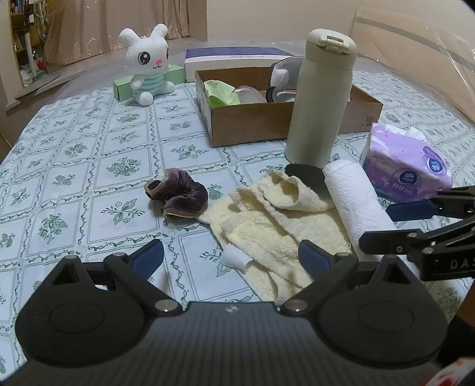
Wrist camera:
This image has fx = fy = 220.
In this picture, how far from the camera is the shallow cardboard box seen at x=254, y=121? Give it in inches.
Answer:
Approximately 12.0 in.
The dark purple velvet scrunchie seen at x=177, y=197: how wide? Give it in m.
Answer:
Approximately 0.053 m.
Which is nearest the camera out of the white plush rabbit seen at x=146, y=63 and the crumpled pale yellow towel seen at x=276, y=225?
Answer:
The crumpled pale yellow towel.
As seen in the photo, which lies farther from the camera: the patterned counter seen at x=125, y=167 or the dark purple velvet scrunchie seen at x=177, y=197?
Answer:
The patterned counter.
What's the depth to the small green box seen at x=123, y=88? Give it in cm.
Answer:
Approximately 46.3 cm.
